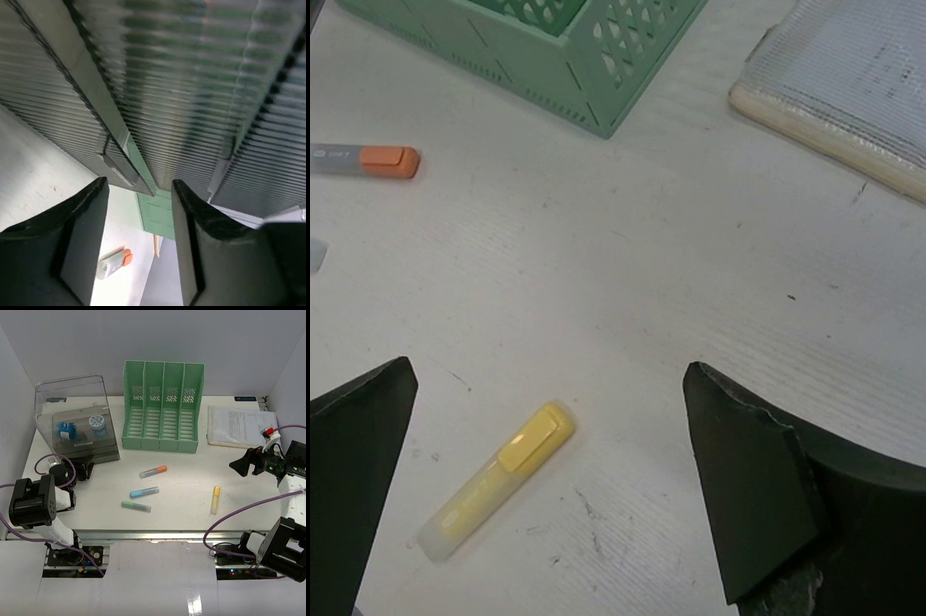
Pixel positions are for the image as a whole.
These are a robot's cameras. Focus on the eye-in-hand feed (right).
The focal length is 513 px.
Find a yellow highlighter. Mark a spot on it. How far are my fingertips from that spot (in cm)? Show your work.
Where the fingertips would meet: pixel (548, 374), depth ≈ 14.9 cm
Yellow highlighter: pixel (496, 478), depth ≈ 29.7 cm
Forward = object depth - fingertip depth = 29.7 - 14.9 = 14.8 cm
Right of the fingertips ≈ -3.6 cm
Down from the fingertips ≈ 7.7 cm
Total distance = sqrt(forward^2 + right^2 + down^2) = sqrt(14.8^2 + (-3.6)^2 + 7.7^2) = 17.1 cm
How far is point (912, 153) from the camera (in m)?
0.271
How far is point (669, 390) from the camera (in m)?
0.289
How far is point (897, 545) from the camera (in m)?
0.055
